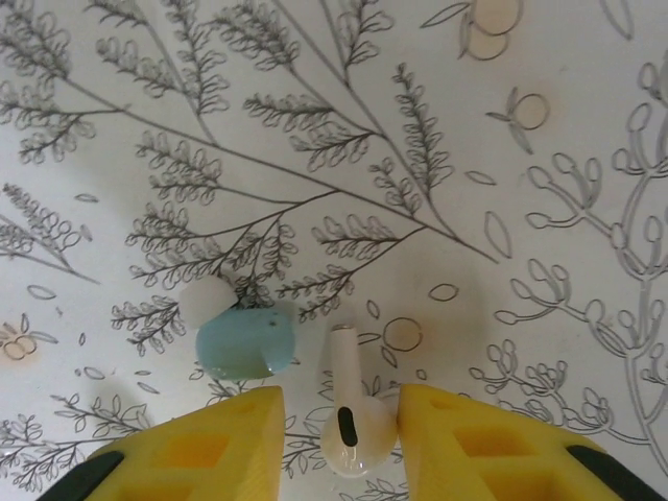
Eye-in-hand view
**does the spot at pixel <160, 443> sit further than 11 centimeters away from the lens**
no

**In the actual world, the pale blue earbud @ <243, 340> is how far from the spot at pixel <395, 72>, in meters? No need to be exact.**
approx. 0.06 meters

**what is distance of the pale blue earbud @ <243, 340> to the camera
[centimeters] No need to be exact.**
approx. 8 centimeters

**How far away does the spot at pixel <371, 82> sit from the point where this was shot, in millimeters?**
approx. 81 millimeters

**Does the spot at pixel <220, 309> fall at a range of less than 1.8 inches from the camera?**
no

